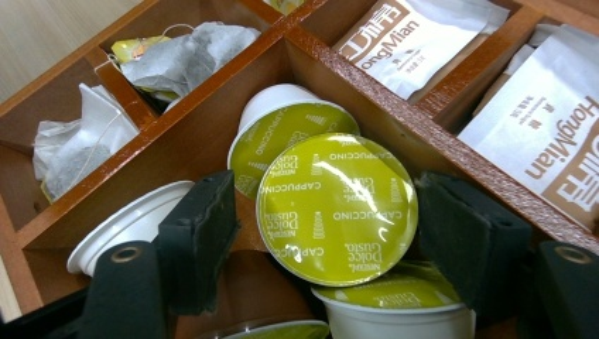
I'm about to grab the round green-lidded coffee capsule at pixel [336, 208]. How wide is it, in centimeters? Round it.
5 centimeters, roughly.
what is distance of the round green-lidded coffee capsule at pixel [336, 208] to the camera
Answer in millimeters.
The round green-lidded coffee capsule at pixel [336, 208] sits about 99 millimeters away.
